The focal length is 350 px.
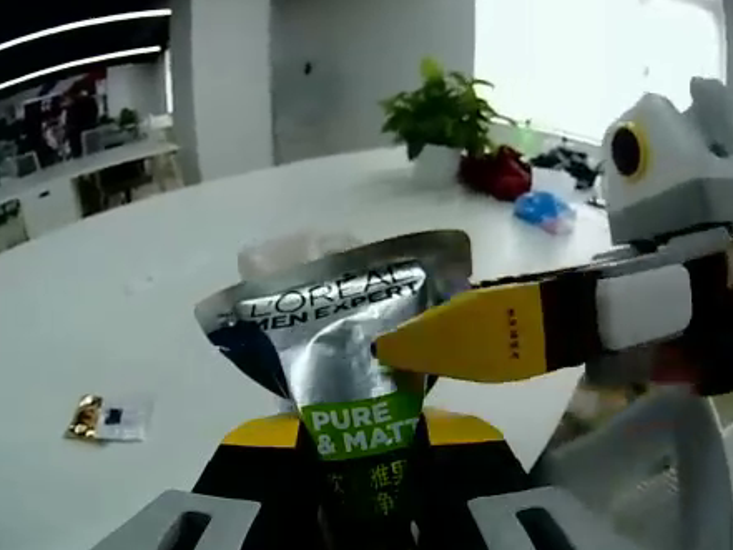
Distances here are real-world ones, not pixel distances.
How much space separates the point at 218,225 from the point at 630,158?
0.77 metres

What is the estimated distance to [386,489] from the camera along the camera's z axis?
3.50 inches

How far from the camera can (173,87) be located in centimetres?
228.9

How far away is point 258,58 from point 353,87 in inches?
33.12

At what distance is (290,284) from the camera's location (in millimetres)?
113

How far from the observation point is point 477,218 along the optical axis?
80.0 cm

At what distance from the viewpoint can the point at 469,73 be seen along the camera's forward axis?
2.08 metres

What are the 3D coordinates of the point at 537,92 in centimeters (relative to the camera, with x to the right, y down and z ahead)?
(111.7, -115.8, 184.9)

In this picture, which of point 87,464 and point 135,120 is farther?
point 135,120

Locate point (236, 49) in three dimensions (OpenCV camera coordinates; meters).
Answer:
(-0.993, -1.753, 2.186)

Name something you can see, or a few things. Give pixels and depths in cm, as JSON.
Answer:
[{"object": "silver tube", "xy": [343, 353], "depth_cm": 10.0}]

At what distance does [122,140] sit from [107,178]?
603 mm

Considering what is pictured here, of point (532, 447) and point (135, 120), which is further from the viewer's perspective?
point (135, 120)

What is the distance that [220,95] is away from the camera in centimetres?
228.8

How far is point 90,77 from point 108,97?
18.58 inches

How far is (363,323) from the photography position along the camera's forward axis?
103 mm

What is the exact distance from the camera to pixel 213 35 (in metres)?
2.00

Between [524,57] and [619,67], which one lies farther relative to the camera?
[524,57]
